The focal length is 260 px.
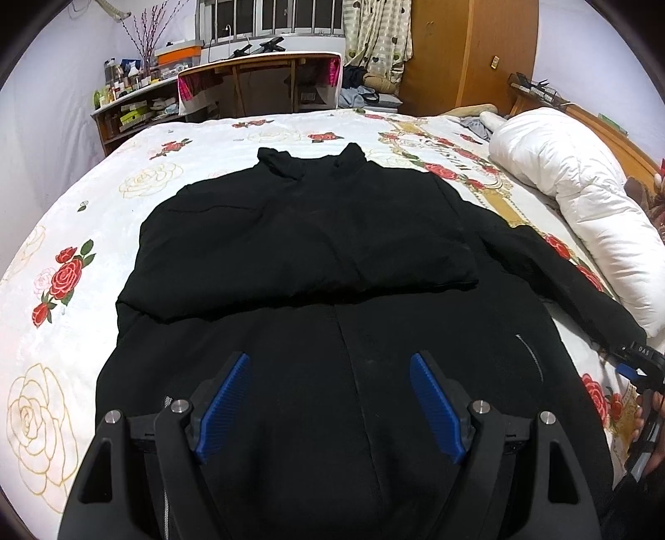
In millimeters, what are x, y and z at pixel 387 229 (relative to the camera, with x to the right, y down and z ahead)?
(63, -61, 268)

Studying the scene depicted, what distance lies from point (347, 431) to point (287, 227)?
19.9cm

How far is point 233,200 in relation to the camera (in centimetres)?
30.4

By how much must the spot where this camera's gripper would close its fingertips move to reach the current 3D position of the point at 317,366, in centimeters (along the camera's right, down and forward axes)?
(-0.9, 2.8, 6.2)

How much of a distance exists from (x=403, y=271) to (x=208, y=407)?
21.2 centimetres

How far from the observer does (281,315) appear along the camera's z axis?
0.225 m

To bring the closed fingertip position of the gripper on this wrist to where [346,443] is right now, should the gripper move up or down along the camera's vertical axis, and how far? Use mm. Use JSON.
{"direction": "down", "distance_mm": 75}

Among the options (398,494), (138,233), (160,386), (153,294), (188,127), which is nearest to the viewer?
(398,494)

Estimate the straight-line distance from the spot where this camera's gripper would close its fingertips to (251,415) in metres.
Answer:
0.088

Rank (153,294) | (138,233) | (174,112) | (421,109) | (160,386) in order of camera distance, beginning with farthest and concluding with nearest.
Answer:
(421,109) → (174,112) → (138,233) → (153,294) → (160,386)

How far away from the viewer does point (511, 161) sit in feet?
1.878

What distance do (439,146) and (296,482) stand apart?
3.040 ft

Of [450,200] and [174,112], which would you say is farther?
[174,112]

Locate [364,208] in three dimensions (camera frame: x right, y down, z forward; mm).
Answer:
(43, -94, 301)

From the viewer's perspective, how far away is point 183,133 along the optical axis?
0.742 metres

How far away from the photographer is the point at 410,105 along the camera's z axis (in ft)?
4.533

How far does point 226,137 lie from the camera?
671mm

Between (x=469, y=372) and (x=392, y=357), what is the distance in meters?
0.071

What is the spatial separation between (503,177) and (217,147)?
2.832ft

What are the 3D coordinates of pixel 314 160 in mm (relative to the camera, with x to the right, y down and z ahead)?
(-25, -225, 424)

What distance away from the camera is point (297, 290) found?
226 millimetres

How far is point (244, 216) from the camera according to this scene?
0.930 feet

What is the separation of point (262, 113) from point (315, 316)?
1.680 m

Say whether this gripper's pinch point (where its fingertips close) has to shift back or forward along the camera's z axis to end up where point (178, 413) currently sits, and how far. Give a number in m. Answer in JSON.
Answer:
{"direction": "back", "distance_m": 0.066}

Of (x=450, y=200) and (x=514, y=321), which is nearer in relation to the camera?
(x=514, y=321)

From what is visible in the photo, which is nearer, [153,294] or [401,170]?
[153,294]

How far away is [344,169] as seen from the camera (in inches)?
15.41
